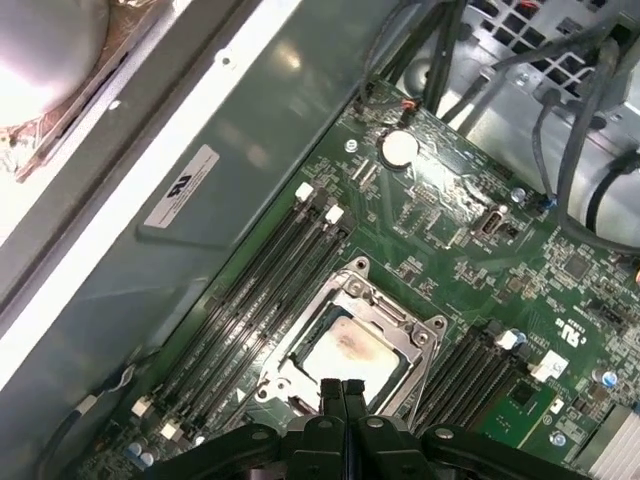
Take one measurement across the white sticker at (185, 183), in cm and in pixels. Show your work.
Physical size ≈ 3.0 cm
Edge pixels: (153, 226), (211, 150)
Size in the image = sqrt((211 - 153)^2 + (226 - 150)^2) = 96 px
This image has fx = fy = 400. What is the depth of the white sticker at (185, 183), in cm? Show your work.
Depth = focal length * physical size / size in the image = 400 * 3.0 / 96 = 12.5 cm
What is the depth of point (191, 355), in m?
0.229
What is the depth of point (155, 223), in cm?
12.3
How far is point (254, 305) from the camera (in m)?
0.229
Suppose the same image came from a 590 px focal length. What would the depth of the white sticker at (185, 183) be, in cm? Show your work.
Depth = focal length * physical size / size in the image = 590 * 3.0 / 96 = 18.4 cm
